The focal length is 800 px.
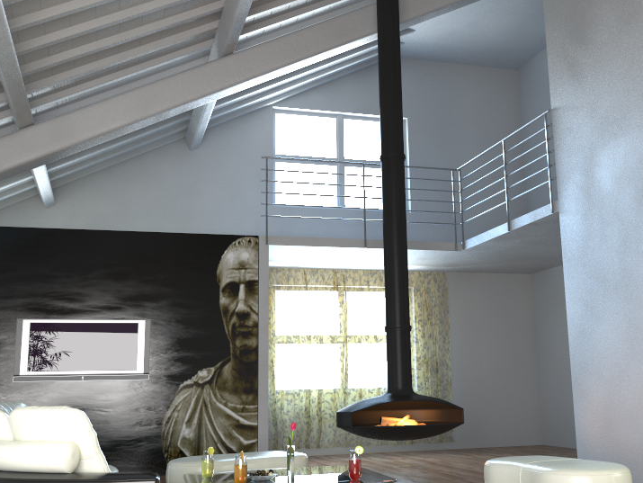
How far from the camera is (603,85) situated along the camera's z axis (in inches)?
276

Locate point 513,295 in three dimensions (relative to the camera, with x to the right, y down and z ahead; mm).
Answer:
(2874, 807, 11800)

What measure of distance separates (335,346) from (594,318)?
8904 mm

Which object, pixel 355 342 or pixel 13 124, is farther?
pixel 355 342

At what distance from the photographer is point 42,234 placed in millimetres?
8678

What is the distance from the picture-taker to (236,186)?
11.0 meters

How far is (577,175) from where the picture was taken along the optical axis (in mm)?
7369

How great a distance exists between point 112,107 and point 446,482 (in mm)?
4586

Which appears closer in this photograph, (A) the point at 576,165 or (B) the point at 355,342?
(A) the point at 576,165

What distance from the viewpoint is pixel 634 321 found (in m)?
6.49

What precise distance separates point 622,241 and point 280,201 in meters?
5.62

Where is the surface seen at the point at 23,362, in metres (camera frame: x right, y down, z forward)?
(-3.04, 1.23, 8.36)

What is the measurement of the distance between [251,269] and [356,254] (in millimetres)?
1476

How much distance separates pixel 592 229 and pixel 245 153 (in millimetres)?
5471

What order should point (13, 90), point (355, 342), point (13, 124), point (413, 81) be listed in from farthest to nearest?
1. point (355, 342)
2. point (413, 81)
3. point (13, 124)
4. point (13, 90)

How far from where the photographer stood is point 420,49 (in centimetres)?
1178

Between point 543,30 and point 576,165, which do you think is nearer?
point 576,165

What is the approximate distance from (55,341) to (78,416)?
5.41 meters

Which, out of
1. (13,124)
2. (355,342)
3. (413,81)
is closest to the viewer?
(13,124)

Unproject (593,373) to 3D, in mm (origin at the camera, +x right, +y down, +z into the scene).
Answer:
(2426, 1182, 7039)

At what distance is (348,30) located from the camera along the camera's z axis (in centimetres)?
825

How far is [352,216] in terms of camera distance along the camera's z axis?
11.4m

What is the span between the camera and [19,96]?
6.58 metres
